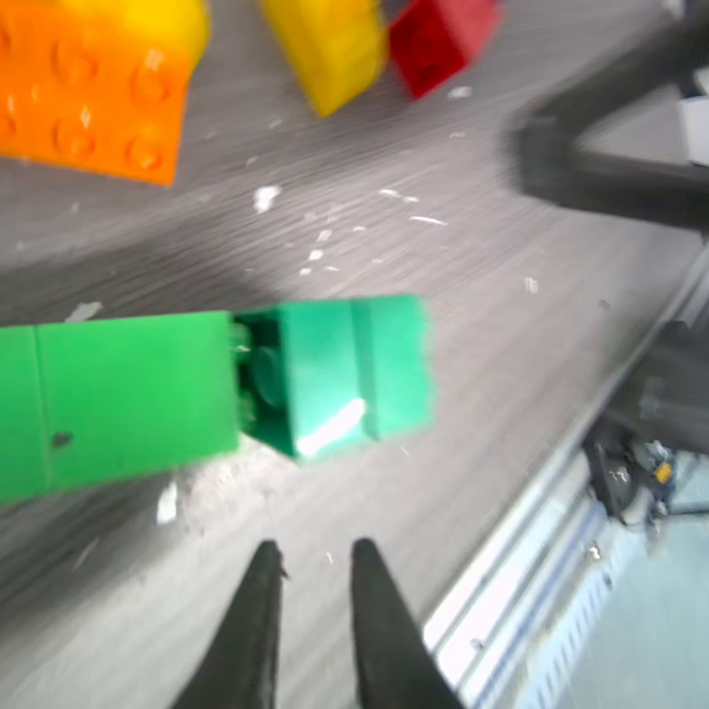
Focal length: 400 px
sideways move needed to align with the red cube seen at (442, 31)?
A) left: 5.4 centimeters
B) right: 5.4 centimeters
B

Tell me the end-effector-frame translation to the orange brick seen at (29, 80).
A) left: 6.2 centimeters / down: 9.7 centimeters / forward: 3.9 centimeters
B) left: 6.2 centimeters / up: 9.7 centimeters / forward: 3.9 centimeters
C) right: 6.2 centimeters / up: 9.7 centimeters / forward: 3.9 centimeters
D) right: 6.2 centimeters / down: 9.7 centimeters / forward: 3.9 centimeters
B

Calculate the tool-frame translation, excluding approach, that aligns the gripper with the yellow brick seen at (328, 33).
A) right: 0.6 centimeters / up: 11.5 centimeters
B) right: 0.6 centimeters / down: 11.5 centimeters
A

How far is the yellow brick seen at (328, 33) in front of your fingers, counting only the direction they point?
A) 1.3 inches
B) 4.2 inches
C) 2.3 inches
B

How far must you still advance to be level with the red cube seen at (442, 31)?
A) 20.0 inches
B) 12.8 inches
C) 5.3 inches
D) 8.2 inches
C

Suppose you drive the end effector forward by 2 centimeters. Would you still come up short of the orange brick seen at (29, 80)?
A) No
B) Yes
B

